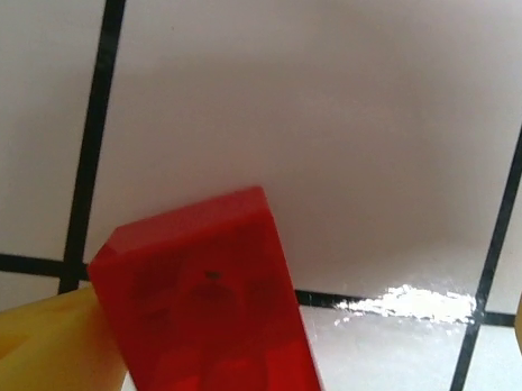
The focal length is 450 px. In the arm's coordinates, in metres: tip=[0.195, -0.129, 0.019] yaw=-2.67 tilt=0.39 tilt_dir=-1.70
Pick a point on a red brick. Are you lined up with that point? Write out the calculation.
Red brick: at (216, 311)
Where the gripper would land: (313, 278)
Gap right in the picture ~ -0.022 m
Gap up in the picture ~ 0.007 m (as if seen from straight overhead; perspective puts the point's pixel below the landing spot)
Picture right, in the arm's axes = (cos(yaw), sin(yaw)) = (cos(-2.67), sin(-2.67)) = (-0.891, -0.454)
Picture up, in the arm's axes = (-sin(yaw), cos(yaw)) = (0.454, -0.891)
Move = gap right * picture right + gap up * picture up = -0.022 * (-0.891, -0.454) + 0.007 * (0.454, -0.891) = (0.023, 0.004) m
New position = tip + move = (0.195, -0.129) + (0.023, 0.004) = (0.218, -0.125) m
Length of the move = sqrt(0.023**2 + 0.004**2) = 0.023 m
Lined up (within 0.02 m)? 0.023 >= 0.02, so no
